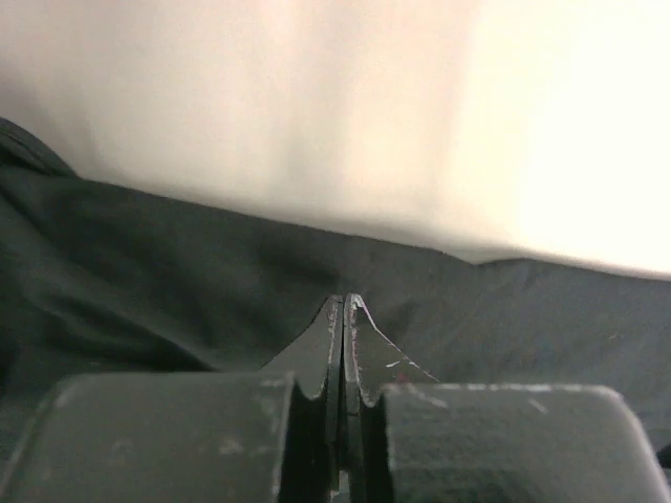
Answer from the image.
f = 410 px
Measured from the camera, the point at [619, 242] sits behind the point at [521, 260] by 3.0 centimeters.
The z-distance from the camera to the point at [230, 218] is 13.8 centimeters.
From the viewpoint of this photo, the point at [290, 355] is 9.0 centimeters away.
